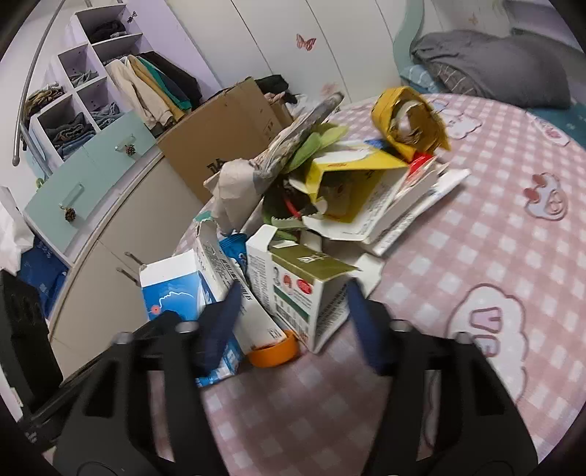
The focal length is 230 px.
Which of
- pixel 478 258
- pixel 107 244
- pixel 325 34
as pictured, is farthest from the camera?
pixel 325 34

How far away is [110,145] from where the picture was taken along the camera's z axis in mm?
689

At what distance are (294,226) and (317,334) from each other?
0.224ft

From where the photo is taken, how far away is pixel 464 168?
15.6 centimetres

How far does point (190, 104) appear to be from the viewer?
0.982 m

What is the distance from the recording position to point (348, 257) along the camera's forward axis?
0.508 feet

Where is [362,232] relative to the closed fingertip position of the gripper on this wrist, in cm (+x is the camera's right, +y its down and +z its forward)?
(3.9, -3.2, 0.2)

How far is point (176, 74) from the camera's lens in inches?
37.71

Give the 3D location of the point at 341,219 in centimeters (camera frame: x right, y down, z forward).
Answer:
(3.1, -0.4, 14.4)

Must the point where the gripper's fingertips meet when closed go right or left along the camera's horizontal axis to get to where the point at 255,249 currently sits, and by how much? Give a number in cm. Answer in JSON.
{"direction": "left", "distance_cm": 2.7}

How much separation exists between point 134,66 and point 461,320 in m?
1.443

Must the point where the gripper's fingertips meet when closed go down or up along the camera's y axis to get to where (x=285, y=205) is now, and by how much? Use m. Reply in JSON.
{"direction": "up", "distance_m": 0.050}

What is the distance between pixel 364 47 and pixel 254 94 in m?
0.791

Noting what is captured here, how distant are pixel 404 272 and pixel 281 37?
1460 mm

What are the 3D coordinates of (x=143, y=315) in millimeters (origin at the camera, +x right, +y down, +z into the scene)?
(-547, 326, 635)

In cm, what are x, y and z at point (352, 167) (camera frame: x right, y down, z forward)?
(3.1, -3.1, 11.5)

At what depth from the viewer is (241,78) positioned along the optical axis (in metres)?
1.210

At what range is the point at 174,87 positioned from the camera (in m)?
0.894

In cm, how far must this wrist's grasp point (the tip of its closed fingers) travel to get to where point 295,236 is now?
3.7

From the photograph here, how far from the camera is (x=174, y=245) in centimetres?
86.9

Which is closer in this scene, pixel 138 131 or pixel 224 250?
pixel 224 250

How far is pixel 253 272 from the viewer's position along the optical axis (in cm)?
15.3

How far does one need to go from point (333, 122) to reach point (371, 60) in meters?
1.183

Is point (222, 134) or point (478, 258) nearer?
point (478, 258)

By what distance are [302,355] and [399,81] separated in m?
1.567

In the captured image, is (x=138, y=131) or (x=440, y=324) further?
(x=138, y=131)

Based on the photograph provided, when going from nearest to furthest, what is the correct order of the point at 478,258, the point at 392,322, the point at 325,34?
the point at 392,322 < the point at 478,258 < the point at 325,34
